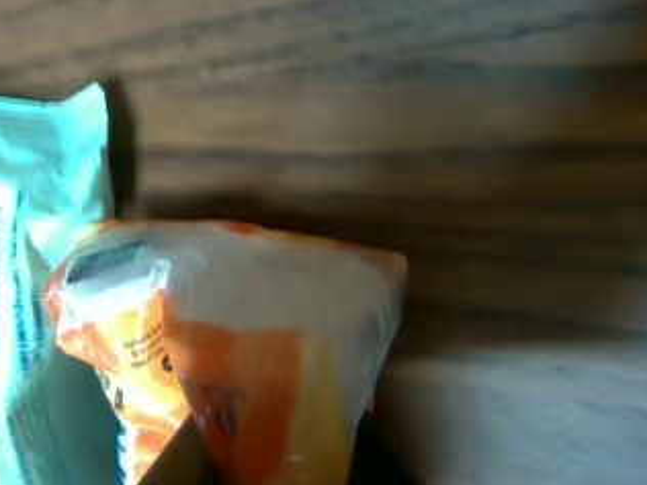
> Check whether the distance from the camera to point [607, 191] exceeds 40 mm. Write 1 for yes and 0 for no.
1
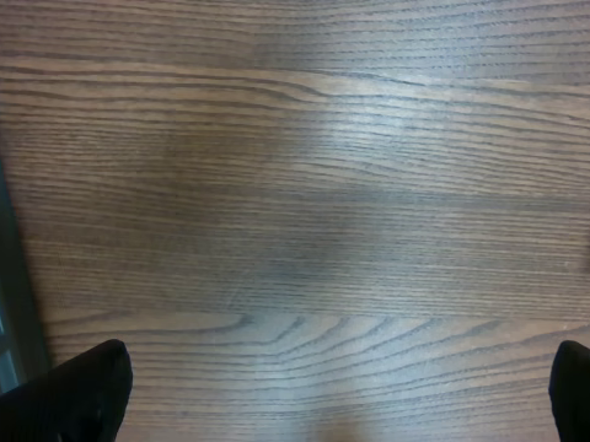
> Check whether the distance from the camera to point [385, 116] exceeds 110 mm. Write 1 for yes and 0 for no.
1
